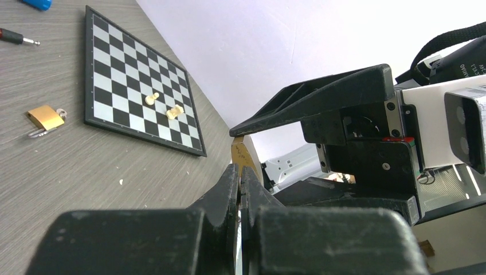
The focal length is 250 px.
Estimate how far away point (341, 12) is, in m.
0.735
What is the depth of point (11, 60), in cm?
37.8
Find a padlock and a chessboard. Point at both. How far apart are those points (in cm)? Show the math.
Padlock: at (47, 118), depth ≈ 36.8 cm
Chessboard: at (130, 73), depth ≈ 56.7 cm
Offset across the image ≈ 12.6 cm
Depth offset = 56.7 - 36.8 = 19.9 cm
Total distance = √(offset across the image² + depth offset²) = √(12.6² + 19.9²) = 23.6 cm
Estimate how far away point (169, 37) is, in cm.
84.5
